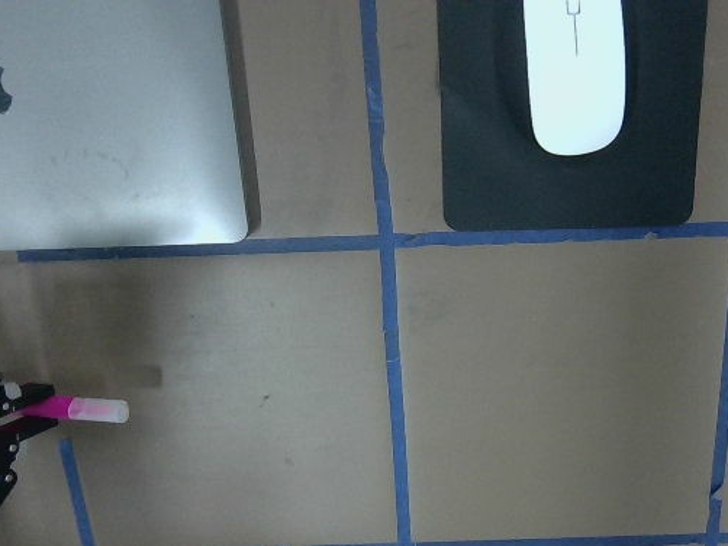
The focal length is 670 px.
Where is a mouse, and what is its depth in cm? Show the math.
Position in the image: (575, 36)
Edge pixels: (528, 79), (625, 74)
Size in pixels = √((625 - 528)² + (79 - 74)²) = 97 px
Real size ≈ 5.8 cm
Depth = focal length × real size / size in pixels = 670 × 5.8 / 97 = 40.1 cm
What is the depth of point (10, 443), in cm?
41.9
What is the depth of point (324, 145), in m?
0.43
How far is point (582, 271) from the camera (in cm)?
46.1
